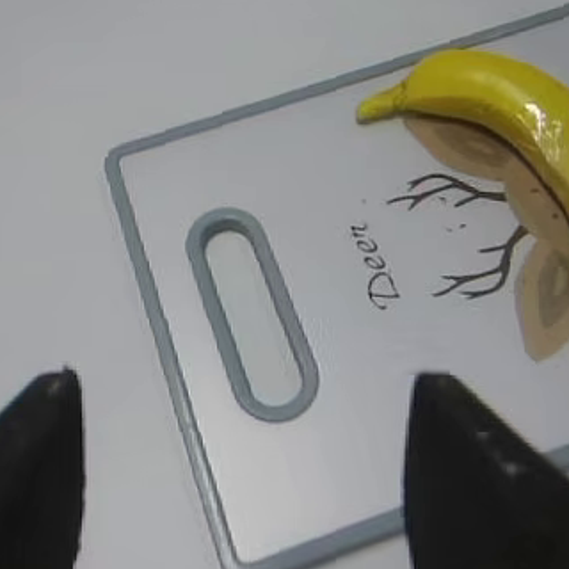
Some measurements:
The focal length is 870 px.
Q1. If the end effector travels 10 centimeters straight along where it's pointed, does it stop short of the banana @ <493, 91>? Return a boolean.
A1. true

Q2. Euclidean distance, fingertips → the board @ <402, 246>? Use centimetres.
A2. approximately 32.1 centimeters

Q3. Left/right offset of the banana @ <493, 91> with respect to the end effector? Use centimetres.
A3. right 12.7 centimeters

